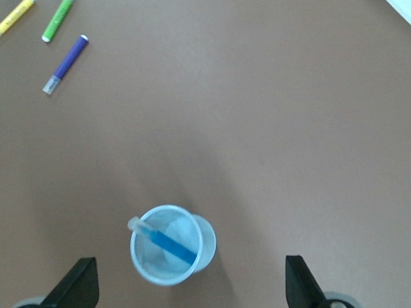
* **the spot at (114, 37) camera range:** 24 in
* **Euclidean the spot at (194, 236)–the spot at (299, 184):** 7 in
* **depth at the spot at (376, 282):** 16 in
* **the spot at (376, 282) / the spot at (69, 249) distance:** 17 in
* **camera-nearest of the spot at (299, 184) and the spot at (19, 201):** The spot at (299, 184)
